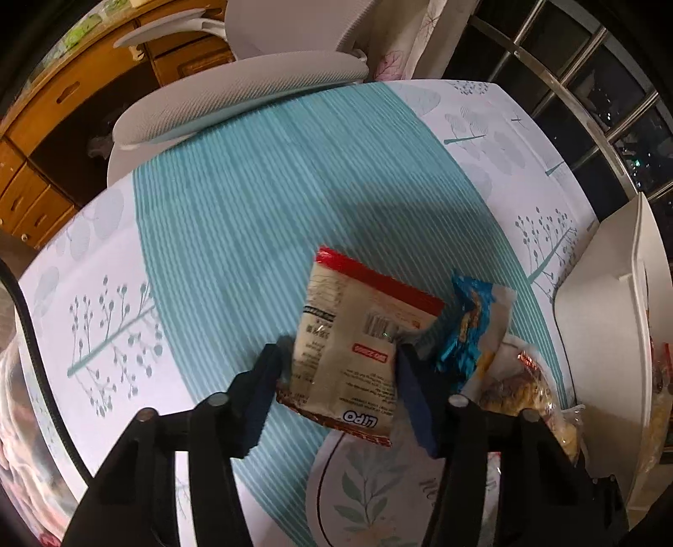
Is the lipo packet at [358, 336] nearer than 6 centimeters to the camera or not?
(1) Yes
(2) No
2
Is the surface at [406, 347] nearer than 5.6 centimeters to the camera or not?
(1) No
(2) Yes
1
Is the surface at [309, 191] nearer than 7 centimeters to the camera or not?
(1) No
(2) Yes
1
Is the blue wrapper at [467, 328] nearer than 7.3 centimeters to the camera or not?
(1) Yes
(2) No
2
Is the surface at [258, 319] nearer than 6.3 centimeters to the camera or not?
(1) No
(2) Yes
1
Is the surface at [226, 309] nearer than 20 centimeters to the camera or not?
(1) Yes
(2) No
1
